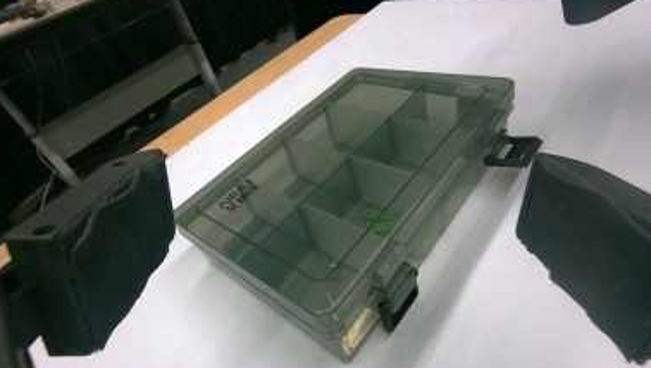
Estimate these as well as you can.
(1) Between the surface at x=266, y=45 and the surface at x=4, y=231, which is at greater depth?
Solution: the surface at x=266, y=45
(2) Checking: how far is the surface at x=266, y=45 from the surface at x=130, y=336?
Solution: about 2.44 m
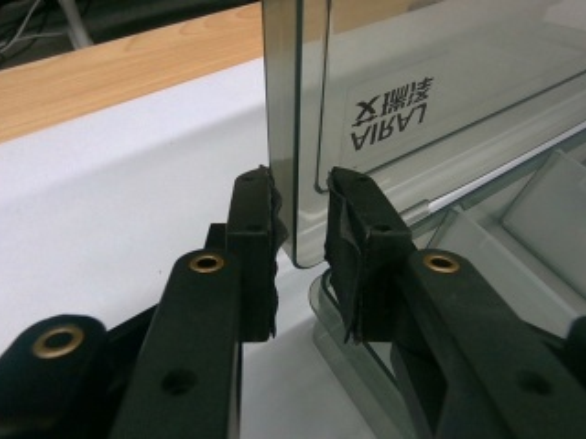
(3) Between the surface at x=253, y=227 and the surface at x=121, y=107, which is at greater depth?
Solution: the surface at x=121, y=107
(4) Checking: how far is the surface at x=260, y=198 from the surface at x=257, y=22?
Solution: about 0.26 m
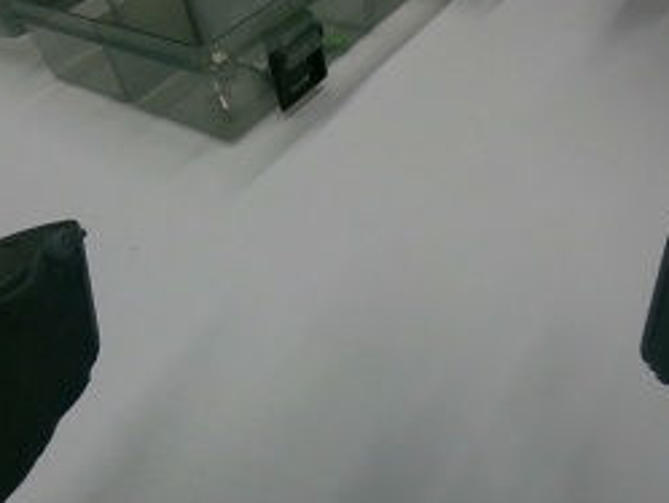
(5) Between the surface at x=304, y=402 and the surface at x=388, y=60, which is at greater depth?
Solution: the surface at x=388, y=60
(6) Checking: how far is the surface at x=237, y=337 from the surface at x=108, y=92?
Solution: about 0.16 m
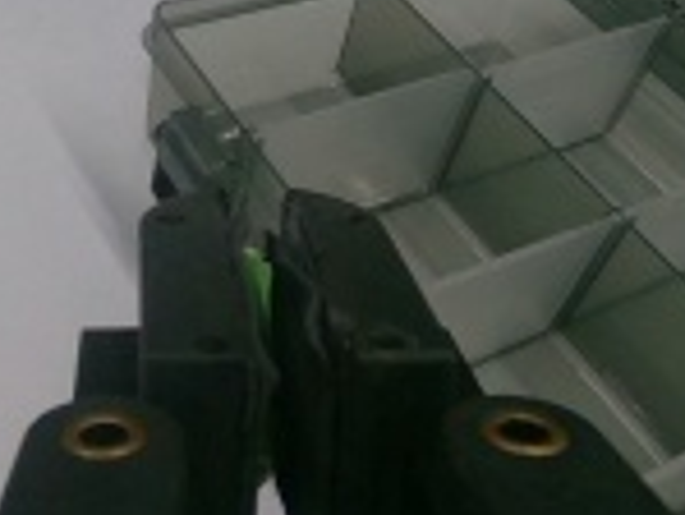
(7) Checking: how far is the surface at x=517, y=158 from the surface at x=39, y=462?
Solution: about 0.19 m
